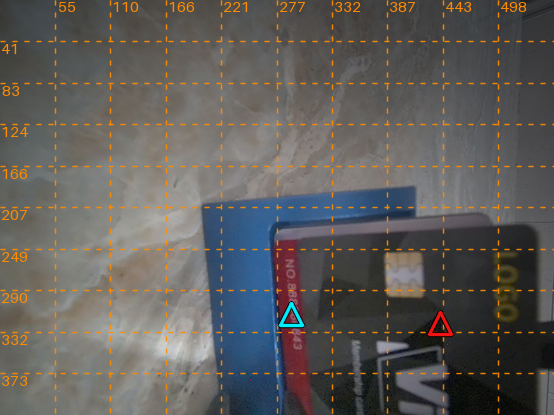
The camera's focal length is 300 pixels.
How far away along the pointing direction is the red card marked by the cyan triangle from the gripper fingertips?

0.2 inches.

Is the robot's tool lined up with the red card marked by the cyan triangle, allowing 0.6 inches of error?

No.

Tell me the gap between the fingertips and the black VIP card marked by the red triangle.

2.4 inches.

